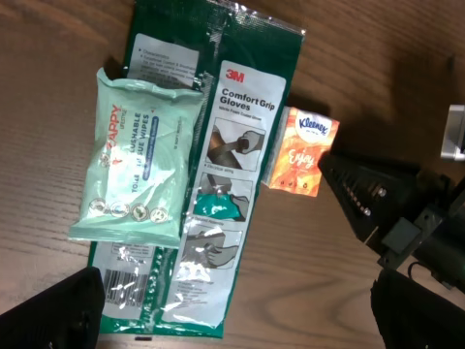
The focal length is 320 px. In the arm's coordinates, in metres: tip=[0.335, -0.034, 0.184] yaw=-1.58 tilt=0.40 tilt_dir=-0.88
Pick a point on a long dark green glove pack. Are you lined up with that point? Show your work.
Long dark green glove pack: pixel (215, 48)
Where the gripper would land: (173, 178)
Offset right in the picture: about 0.038 m
Offset up in the picture: about 0.100 m
Picture right, in the arm's axes = (cos(yaw), sin(yaw)) = (cos(-1.58), sin(-1.58)) = (-0.009, -1.000)
Picture up, in the arm's axes = (-sin(yaw), cos(yaw)) = (1.000, -0.009)
Move = offset right * picture right + offset up * picture up = 0.038 * (-0.009, -1.000) + 0.100 * (1.000, -0.009) = (0.100, -0.039) m
New position = tip + move = (0.335, -0.034) + (0.100, -0.039) = (0.435, -0.073) m
Distance to move = sqrt(0.100^2 + (-0.039)^2) = 0.107 m
Lined up (within 0.02 m)? 0.107 >= 0.02, so no
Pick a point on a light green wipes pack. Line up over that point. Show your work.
Light green wipes pack: pixel (146, 114)
Where the gripper would land: (173, 178)
Offset right in the picture: about -0.017 m
Offset up in the picture: about 0.049 m
Picture right, in the arm's axes = (cos(yaw), sin(yaw)) = (cos(-1.58), sin(-1.58)) = (-0.009, -1.000)
Picture up, in the arm's axes = (-sin(yaw), cos(yaw)) = (1.000, -0.009)
Move = offset right * picture right + offset up * picture up = -0.017 * (-0.009, -1.000) + 0.049 * (1.000, -0.009) = (0.049, 0.017) m
New position = tip + move = (0.335, -0.034) + (0.049, 0.017) = (0.384, -0.017) m
Distance to move = sqrt(0.049^2 + 0.017^2) = 0.052 m
Lined up already (within 0.02 m)? 0.052 >= 0.02, so no
